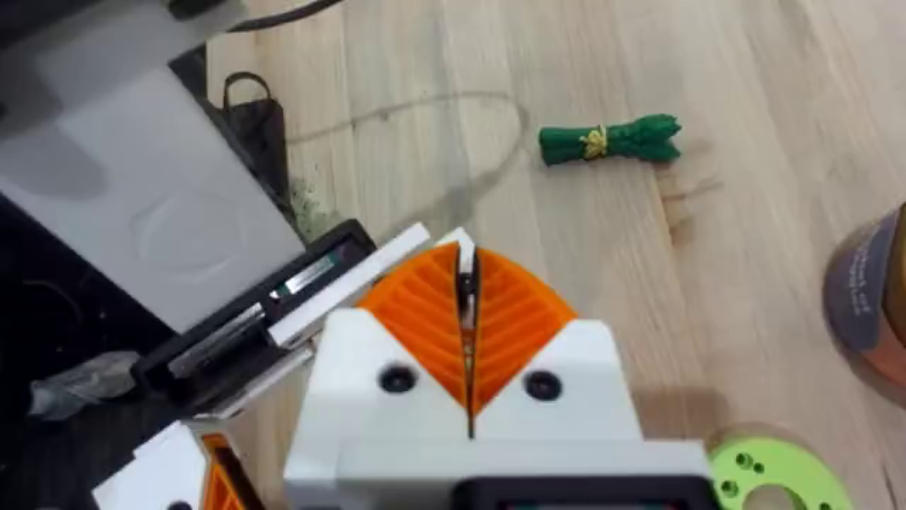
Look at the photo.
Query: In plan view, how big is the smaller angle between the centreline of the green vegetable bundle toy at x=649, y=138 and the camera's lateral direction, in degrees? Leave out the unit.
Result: 2
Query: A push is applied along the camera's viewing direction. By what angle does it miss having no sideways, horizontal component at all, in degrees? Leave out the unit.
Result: 15
